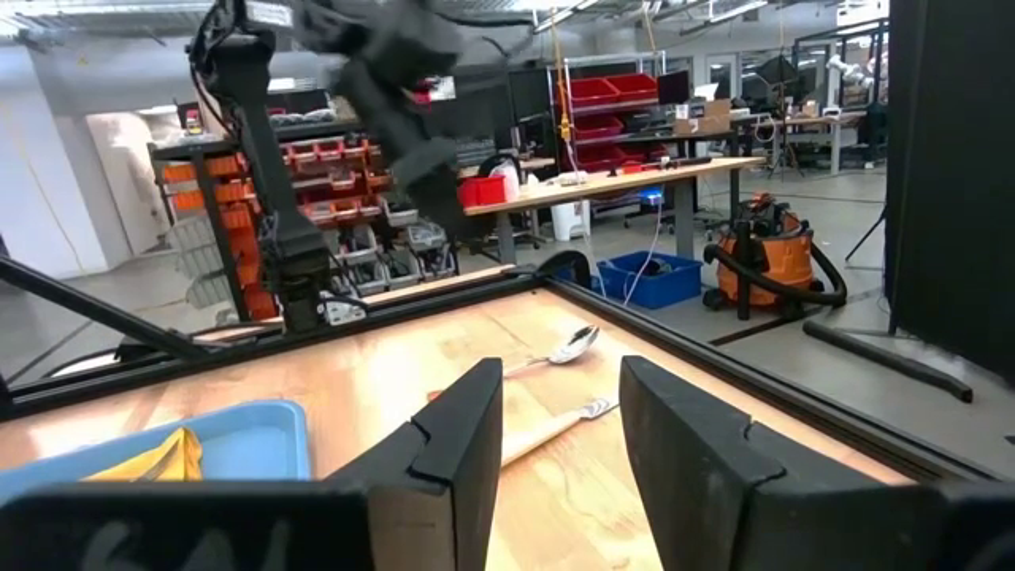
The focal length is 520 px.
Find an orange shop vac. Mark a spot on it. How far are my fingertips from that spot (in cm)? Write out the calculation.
Where the fingertips would meet: pixel (559, 375), depth ≈ 10.9 cm
Orange shop vac: pixel (766, 248), depth ≈ 240.0 cm
Ahead = object depth - fingertip depth = 240.0 - 10.9 = 229.1 cm
Right of the fingertips ≈ 119.8 cm
Down from the fingertips ≈ -20.3 cm
Straight-line distance = √(ahead² + right² + down²) = √(229.1² + 119.8² + (-20.3)²) = 259.3 cm
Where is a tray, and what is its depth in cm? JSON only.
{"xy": [251, 435], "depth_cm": 49.7}
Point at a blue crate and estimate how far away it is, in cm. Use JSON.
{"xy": [668, 287], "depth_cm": 289.5}
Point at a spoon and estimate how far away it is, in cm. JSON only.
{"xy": [573, 349], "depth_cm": 57.1}
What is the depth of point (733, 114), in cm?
354.2
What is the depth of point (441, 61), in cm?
44.6
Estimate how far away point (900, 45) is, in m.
1.804
